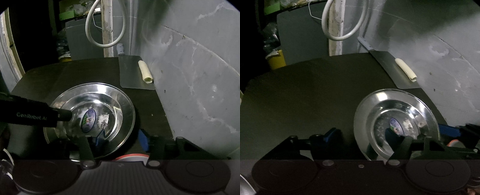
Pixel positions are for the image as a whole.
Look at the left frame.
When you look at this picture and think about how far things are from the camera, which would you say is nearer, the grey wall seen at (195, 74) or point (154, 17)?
the grey wall seen at (195, 74)
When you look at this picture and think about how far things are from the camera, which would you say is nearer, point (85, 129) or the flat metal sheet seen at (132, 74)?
point (85, 129)
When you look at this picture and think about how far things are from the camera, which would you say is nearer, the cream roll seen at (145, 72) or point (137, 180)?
point (137, 180)
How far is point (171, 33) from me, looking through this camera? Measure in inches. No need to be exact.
6 in
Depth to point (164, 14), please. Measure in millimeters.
161 mm
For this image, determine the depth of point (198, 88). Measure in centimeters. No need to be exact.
11 cm
